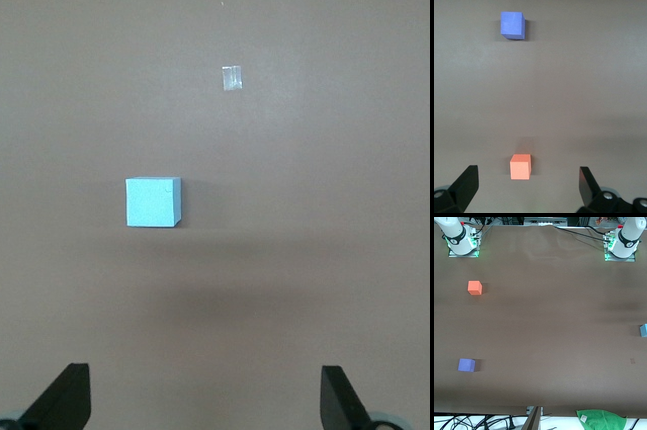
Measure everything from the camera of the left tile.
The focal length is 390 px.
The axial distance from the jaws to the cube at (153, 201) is 33.0 centimetres.
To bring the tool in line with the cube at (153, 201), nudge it left.
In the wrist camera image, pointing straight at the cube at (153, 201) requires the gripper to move up.
